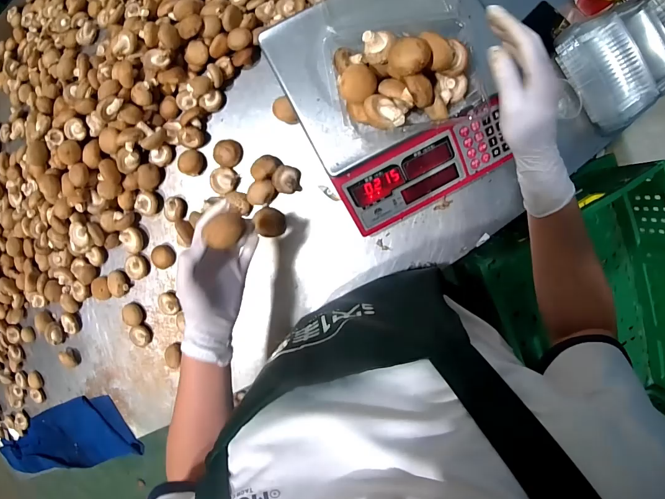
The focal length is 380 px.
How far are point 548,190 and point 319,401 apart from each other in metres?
0.27

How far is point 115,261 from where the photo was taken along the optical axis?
603 millimetres

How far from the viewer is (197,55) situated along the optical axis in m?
0.51

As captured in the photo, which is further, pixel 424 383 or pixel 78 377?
pixel 78 377

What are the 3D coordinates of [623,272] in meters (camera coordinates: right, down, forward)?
(0.644, 0.074, 0.668)

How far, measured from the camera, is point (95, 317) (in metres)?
0.61

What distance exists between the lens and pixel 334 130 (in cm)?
44.3

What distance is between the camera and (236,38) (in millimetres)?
498

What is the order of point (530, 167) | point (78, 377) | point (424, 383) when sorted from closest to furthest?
point (424, 383) → point (530, 167) → point (78, 377)

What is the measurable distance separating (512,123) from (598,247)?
587 millimetres

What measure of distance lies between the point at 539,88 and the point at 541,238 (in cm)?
15.0

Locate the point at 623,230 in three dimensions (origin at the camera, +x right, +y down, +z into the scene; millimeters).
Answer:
(626, -20, 647)

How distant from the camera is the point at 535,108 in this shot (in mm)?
281

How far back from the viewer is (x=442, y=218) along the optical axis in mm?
544

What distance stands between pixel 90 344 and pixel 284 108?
57.8 centimetres

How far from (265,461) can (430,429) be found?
0.11 m

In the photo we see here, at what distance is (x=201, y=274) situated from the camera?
0.39 meters

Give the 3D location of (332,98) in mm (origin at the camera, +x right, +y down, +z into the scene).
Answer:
(-1, -181, 436)

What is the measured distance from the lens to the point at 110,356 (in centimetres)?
62.4

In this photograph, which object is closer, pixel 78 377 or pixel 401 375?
pixel 401 375

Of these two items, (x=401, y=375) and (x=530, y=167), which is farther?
(x=530, y=167)

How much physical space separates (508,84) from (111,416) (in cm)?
84.6

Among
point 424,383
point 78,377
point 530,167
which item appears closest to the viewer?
point 424,383
